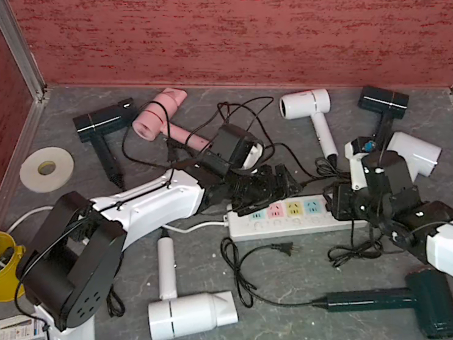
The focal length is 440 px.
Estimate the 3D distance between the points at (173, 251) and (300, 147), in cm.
40.3
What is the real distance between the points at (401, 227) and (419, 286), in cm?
29.9
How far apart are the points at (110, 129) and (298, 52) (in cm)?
52.2
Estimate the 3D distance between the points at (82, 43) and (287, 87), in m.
0.56
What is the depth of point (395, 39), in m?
1.14
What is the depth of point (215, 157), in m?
0.73
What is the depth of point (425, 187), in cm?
103.5
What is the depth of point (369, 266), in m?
0.92
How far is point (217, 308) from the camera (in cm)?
80.2
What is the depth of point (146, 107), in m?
1.11
